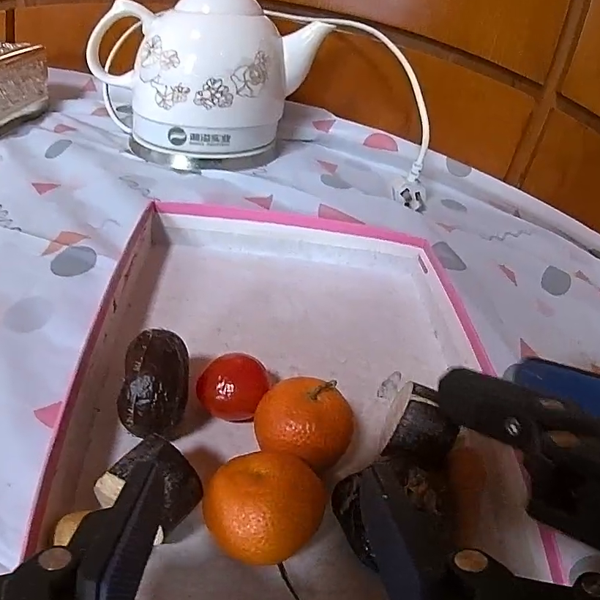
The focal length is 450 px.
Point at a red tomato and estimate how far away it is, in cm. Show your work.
Position in the image: (233, 385)
Opposite edges: (214, 417), (249, 354)
Size in pixels = √((249 - 214)² + (417 - 354)²) = 72 px
Physical size ≈ 3.0 cm
Depth = focal length × physical size / size in pixels = 450 × 3.0 / 72 = 18.8 cm
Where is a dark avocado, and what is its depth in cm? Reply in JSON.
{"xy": [153, 388], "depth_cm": 15.8}
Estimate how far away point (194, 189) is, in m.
0.34
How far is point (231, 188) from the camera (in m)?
0.36
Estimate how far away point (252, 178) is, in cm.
35.8
